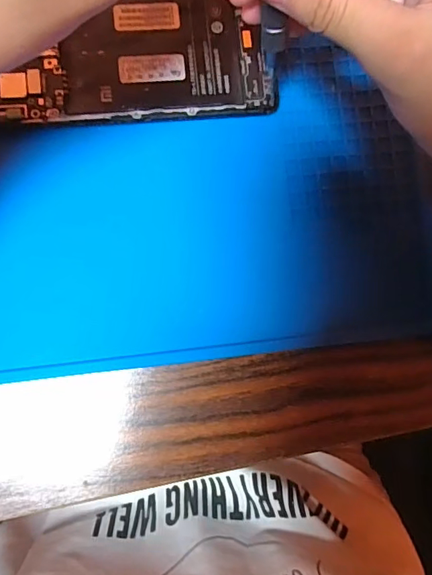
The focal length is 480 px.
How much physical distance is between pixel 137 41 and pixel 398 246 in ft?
0.525

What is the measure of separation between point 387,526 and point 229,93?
40.1cm

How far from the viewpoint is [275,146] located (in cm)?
22.6

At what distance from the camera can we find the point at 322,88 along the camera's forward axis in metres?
0.229

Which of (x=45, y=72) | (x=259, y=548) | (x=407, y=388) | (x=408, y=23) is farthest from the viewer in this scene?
(x=259, y=548)

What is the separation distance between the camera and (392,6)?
0.141 meters

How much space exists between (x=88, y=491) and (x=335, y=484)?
0.298 metres

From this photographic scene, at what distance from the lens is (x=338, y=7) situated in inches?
5.69

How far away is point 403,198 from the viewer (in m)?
0.234

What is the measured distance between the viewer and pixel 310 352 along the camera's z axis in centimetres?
23.0

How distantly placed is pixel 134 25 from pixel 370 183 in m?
0.136

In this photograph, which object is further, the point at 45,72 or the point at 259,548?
the point at 259,548

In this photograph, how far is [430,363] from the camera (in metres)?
0.234

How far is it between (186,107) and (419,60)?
0.357 ft

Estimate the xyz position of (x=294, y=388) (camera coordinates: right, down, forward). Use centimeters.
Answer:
(3.7, 4.7, 22.7)

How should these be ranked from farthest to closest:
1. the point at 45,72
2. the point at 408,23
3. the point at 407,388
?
the point at 407,388, the point at 45,72, the point at 408,23

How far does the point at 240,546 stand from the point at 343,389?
20.5 centimetres

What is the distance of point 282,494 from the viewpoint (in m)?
0.385

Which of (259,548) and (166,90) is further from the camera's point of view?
(259,548)

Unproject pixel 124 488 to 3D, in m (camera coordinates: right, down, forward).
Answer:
(-0.041, 0.089, 0.218)

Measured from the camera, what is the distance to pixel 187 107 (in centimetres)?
21.8

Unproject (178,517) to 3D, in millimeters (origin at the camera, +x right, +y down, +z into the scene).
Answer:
(-30, 184, 395)

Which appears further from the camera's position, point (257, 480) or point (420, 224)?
point (257, 480)
